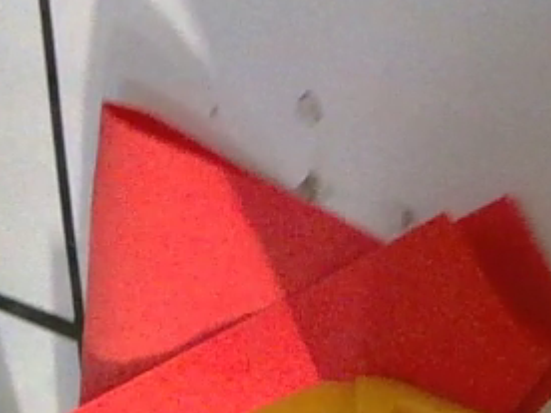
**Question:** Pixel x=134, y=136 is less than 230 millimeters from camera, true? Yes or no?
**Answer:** yes

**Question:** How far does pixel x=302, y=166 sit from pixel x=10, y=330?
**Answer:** about 99 millimeters

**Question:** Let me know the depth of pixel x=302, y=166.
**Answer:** about 97 millimeters

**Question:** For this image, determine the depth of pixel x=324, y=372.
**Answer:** about 94 millimeters

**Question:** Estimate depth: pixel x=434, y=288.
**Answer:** about 81 millimeters

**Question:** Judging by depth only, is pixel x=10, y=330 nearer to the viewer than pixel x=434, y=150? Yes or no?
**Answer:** no

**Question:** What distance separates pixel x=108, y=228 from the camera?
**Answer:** about 122 millimeters

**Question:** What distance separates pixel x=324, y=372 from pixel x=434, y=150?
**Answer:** about 30 millimeters

